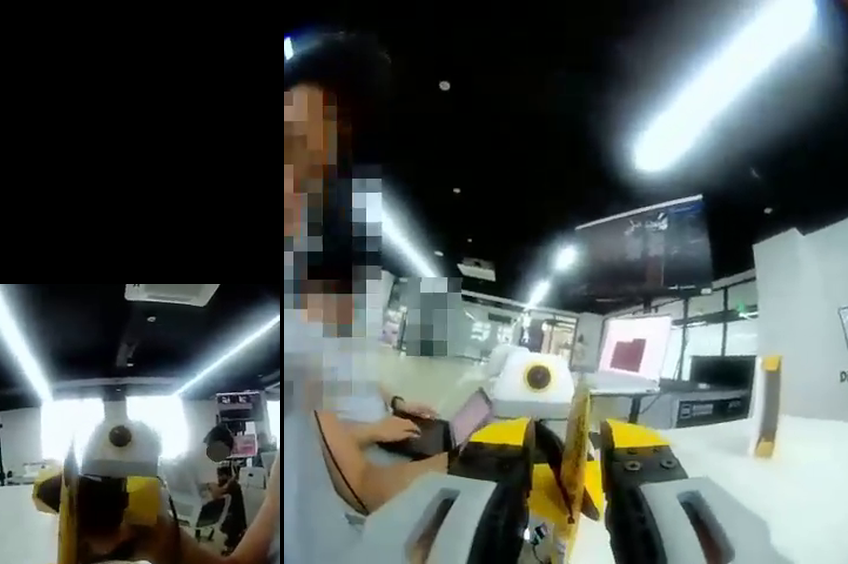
Query: Estimate the distance from the camera to the coffee pouch located at <66, 535>. In metres, please.
Result: 0.09m
Query: Ranking point <255, 450> and point <170, 403> by distance from the camera, which comes out farther?
Result: Point <170, 403>
Query: What's the camera depth reading for point <99, 398> (metres)?
Result: 5.40m
Query: Work out how far point <170, 403> is from the coffee pouch located at <66, 535>. In metres, please.
Result: 5.76m
Query: Tell me the distance from the viewpoint to point <23, 450>. In metres, please.
Result: 4.65m
Query: Tell me the distance from the camera to point <137, 434>. In metres, please.
Result: 0.22m
